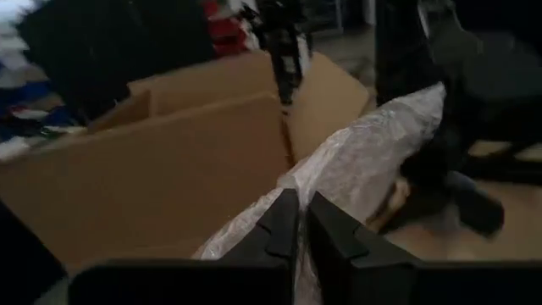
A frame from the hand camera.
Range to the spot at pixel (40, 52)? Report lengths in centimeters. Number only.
324.6
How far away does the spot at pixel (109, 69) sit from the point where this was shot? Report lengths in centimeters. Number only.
267.5
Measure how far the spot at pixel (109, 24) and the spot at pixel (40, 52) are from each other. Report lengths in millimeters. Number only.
1659
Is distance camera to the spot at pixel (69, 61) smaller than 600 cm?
yep
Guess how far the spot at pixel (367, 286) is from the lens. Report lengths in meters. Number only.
0.050
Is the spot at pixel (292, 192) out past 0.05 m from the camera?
yep
